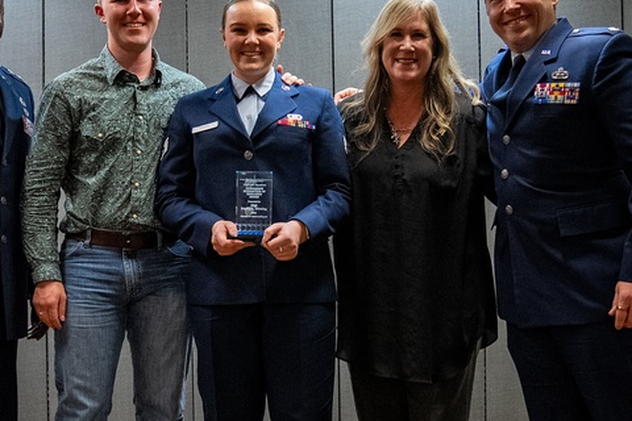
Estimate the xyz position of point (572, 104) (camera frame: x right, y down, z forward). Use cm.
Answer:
(65, -27, 247)

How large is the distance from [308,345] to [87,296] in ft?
2.21

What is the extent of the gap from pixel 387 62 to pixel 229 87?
457mm

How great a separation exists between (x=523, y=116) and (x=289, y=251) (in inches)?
28.5

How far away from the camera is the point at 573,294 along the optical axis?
244cm

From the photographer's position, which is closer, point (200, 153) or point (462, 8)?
point (200, 153)

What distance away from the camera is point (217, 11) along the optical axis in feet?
14.3

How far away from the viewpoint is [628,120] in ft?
7.84

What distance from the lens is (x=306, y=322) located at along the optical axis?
257cm

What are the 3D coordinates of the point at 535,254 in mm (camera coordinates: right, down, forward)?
(576, 120, 2508)

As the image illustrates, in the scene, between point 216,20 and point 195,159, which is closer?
point 195,159

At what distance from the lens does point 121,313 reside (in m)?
2.74

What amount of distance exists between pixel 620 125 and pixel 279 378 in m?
1.11

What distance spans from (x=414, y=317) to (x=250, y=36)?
91 cm

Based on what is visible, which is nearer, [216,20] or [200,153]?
[200,153]

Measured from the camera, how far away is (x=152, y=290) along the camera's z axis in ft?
8.97

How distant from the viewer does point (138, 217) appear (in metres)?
2.69

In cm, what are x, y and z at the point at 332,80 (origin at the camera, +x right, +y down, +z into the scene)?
(7, -60, 439)

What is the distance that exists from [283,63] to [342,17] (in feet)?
1.13

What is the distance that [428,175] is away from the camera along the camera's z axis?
2.62 meters

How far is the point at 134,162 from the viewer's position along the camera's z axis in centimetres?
273
